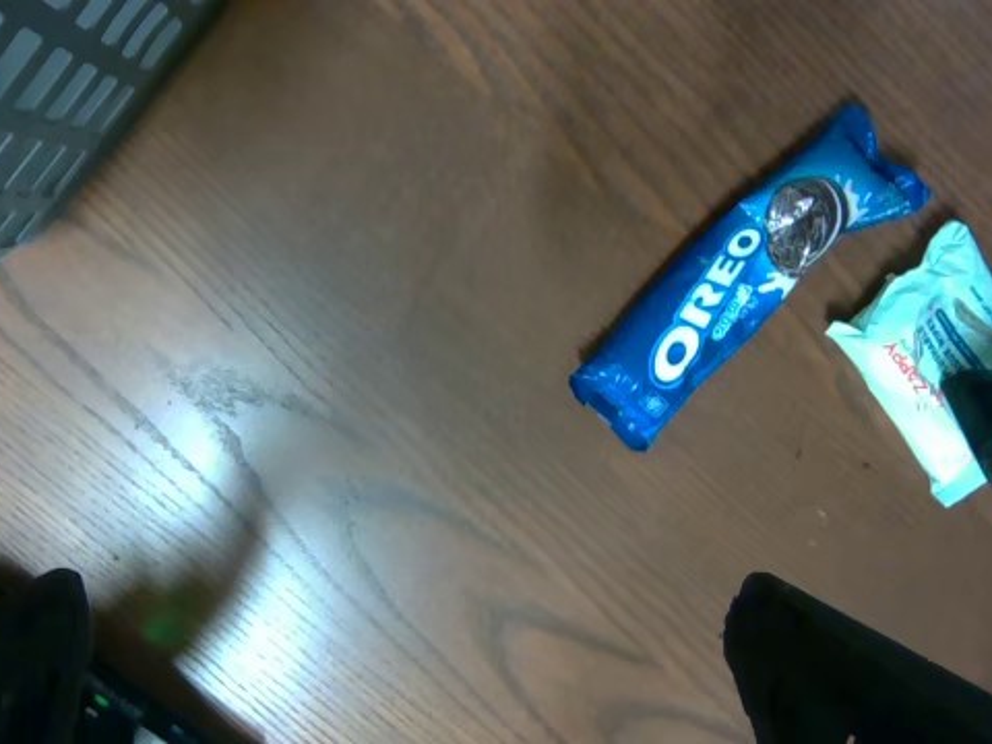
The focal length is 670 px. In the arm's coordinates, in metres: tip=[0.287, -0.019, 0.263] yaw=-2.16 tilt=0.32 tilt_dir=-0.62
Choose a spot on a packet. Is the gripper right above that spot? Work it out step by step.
Packet: pixel (939, 327)
Where the gripper would land: (395, 366)
Error right in the image ≈ 0.291 m
Error up in the image ≈ 0.026 m
Image right, in the arm's axes = (cos(yaw), sin(yaw)) = (cos(-2.16), sin(-2.16)) = (-0.556, -0.831)
Image up, in the arm's axes = (-sin(yaw), cos(yaw)) = (0.831, -0.556)
Move = error right × image right + error up × image up = 0.291 × (-0.556, -0.831) + 0.026 × (0.831, -0.556) = (-0.140, -0.256) m
Goal = tip + move = (0.287, -0.019) + (-0.140, -0.256) = (0.147, -0.275) m
Length of the move = √((-0.140)² + (-0.256)²) = 0.292 m
Lined up (within 0.02 m)? 0.292 ≥ 0.02, so no
